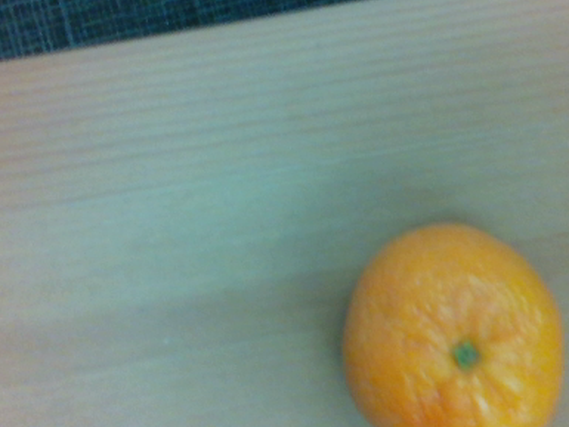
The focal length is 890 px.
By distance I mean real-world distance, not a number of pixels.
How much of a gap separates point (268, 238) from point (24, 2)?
0.46 metres

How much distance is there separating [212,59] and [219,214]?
0.04 metres

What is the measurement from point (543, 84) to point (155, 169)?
96mm

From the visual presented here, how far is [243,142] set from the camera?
0.22 meters

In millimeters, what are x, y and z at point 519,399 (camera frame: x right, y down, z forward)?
(49, 39, 185)

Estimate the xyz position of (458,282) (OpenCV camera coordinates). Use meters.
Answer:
(0.037, 0.015, 0.188)

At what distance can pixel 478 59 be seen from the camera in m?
0.21

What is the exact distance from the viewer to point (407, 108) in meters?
0.22

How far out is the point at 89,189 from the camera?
21.8 centimetres

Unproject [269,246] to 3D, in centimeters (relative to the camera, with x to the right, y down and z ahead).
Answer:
(-0.4, 0.8, 21.7)

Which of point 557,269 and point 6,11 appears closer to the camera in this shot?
point 557,269

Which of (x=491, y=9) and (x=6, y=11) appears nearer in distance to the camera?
(x=491, y=9)

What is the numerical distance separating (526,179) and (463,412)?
6.1 cm

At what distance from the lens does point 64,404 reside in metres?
0.22

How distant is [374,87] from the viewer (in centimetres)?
21.6

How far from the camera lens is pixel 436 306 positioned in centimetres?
18.8

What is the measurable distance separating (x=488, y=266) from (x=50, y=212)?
0.10 meters

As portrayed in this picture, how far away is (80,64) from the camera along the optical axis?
0.718ft

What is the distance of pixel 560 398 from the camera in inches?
8.45

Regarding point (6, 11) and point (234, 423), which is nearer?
point (234, 423)

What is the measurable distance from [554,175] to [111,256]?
10.9 cm
